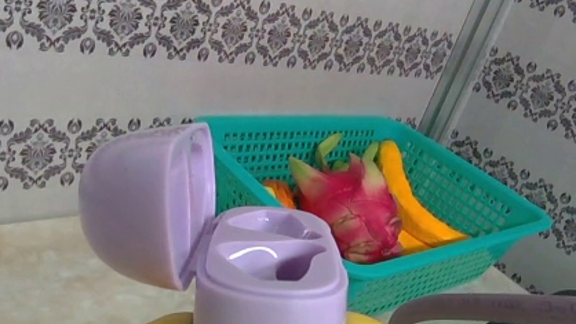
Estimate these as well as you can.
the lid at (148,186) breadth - 2.1 centimetres
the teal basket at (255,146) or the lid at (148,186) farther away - The teal basket
